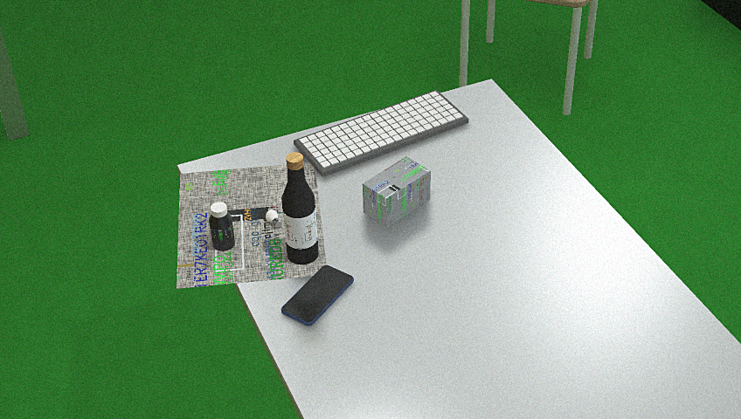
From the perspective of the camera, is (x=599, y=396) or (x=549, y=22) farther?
(x=549, y=22)

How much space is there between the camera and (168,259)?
345.2 centimetres

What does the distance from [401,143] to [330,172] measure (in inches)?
6.66

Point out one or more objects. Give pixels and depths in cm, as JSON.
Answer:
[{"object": "bottle", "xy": [299, 214], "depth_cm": 202.6}, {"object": "box", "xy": [397, 191], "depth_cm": 214.8}]

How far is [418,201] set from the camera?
2.213 meters

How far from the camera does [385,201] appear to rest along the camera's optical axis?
7.014 ft

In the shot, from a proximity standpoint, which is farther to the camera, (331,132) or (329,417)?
(331,132)

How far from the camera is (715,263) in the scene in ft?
11.093

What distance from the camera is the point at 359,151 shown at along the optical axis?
92.12 inches

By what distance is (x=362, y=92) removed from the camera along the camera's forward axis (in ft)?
13.493

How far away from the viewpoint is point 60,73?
4.254 m

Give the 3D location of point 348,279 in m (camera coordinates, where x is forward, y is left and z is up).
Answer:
(2.061, 0.041, -0.129)

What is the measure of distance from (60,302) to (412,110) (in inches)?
55.85

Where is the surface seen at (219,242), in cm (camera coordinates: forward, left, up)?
(212.6, 28.4, -6.2)

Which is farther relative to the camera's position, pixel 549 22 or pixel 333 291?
pixel 549 22

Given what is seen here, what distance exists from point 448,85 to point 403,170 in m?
1.987

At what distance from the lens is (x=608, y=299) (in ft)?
6.621

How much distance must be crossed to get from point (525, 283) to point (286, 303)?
43.7 cm
